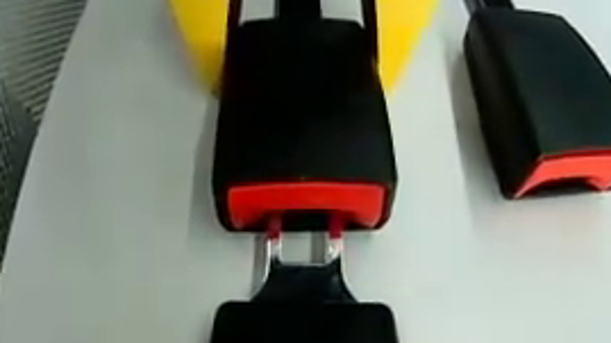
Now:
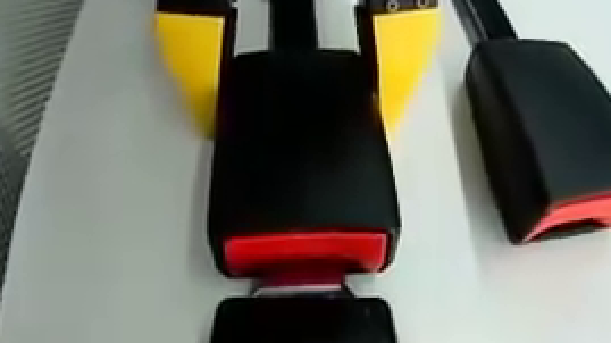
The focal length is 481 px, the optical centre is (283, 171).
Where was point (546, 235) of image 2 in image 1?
[538, 191]
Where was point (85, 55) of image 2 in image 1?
[98, 22]
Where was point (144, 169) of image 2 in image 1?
[152, 124]
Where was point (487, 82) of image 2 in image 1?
[483, 46]
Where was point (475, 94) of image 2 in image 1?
[473, 58]
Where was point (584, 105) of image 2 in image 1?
[576, 70]
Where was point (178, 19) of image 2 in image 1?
out of view
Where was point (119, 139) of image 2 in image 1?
[129, 97]
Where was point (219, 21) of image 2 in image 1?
out of view
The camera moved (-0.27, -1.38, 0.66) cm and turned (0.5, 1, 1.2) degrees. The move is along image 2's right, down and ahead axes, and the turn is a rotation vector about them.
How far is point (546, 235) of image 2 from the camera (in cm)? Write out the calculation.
Same point in image 1: (538, 191)
Lens distortion: too large to triangulate
Depth by eye: about 14.3 cm
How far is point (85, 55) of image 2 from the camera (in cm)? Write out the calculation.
Same point in image 1: (98, 22)
Lens distortion: too large to triangulate
Depth by eye: about 19.0 cm
